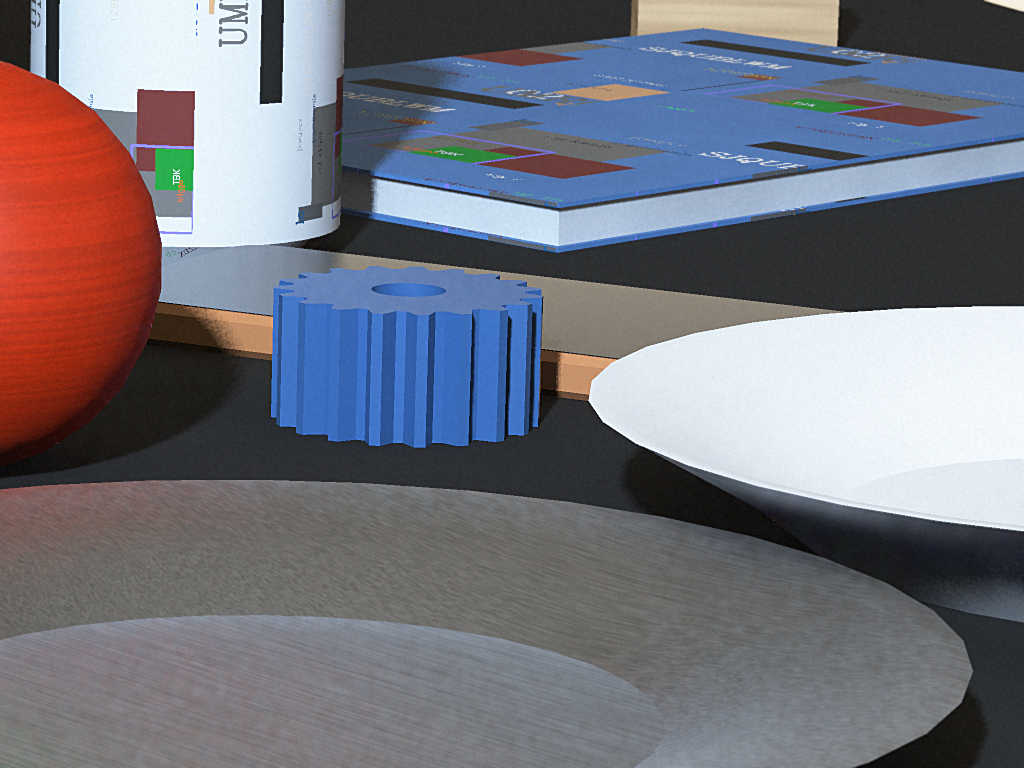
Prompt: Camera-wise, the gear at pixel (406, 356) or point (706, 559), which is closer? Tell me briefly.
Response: Point (706, 559), I think.

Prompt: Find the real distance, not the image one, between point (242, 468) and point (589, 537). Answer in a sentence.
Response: It comes to 0.112 meters.

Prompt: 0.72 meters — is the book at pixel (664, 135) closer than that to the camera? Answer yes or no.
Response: no

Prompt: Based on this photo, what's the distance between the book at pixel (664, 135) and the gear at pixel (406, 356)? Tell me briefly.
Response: approx 0.295 meters

